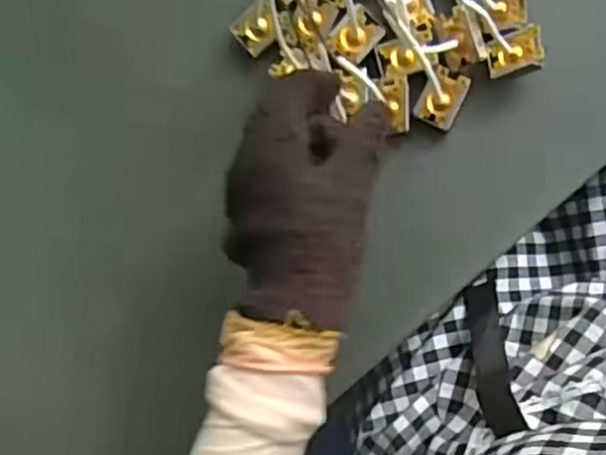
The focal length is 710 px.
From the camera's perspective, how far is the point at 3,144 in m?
0.711

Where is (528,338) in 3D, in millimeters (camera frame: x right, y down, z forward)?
(163, 79, 492)

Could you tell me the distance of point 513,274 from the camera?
55.2 centimetres

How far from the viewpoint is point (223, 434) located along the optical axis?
37.5 cm

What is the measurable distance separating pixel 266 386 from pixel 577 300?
233mm

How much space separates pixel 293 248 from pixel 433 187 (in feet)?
0.480

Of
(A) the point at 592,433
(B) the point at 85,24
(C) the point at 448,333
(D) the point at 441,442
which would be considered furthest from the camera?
(B) the point at 85,24

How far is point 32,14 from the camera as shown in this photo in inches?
28.54

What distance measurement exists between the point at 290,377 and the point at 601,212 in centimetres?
29.6

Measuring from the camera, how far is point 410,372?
525 millimetres

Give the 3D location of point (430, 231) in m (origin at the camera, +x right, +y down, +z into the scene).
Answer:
(0.090, 0.003, 0.496)

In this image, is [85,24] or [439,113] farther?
[85,24]

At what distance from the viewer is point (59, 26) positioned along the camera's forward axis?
28.98 inches

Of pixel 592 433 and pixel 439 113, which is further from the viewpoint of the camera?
pixel 439 113

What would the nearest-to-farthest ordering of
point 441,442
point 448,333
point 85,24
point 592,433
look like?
1. point 592,433
2. point 441,442
3. point 448,333
4. point 85,24

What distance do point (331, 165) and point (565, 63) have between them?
0.174m

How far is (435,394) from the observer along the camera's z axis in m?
0.501

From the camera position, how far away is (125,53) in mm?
761

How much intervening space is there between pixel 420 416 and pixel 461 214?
0.484 ft

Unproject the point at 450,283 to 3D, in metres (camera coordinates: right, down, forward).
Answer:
(0.104, 0.039, 0.491)

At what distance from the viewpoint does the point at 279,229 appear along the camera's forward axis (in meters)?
0.393

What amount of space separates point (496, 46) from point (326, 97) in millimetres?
121
